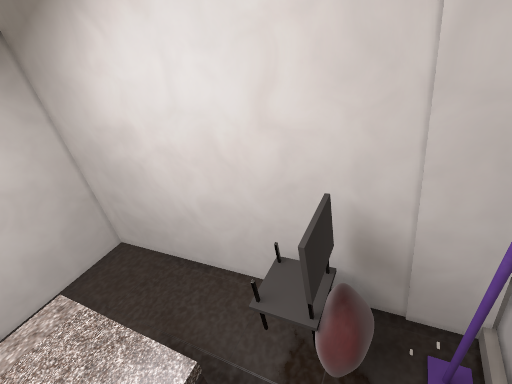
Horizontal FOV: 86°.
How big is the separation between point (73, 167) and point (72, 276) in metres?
1.114

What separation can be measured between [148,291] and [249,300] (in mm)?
972

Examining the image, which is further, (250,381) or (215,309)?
(215,309)

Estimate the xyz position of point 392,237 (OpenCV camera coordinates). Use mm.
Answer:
(773, 258, 1548)

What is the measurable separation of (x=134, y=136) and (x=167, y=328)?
4.931ft

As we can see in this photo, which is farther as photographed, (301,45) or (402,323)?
(402,323)

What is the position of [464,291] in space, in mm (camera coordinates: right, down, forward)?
(1143, 546, 1499)

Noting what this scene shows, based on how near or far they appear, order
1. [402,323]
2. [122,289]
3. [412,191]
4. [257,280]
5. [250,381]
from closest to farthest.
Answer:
[412,191] → [250,381] → [402,323] → [257,280] → [122,289]

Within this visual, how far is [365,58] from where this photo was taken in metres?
1.150

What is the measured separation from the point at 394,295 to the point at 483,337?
1.543 ft

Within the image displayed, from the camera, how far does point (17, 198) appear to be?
2.352m

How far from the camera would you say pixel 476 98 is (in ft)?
3.407

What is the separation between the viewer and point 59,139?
2.597m

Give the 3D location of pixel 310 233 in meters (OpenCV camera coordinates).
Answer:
(0.235, 0.179, 1.178)

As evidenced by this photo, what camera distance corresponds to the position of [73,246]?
109.63 inches

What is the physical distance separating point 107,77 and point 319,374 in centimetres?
237.2

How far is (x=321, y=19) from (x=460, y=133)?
2.440 feet

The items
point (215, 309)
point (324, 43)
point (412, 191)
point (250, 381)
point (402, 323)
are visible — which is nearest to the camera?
point (324, 43)

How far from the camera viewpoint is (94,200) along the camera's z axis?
2.935 meters

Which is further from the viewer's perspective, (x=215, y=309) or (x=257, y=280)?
(x=257, y=280)

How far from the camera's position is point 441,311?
164.1 centimetres

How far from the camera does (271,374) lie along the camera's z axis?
5.511 ft

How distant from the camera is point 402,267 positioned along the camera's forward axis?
1.625 metres
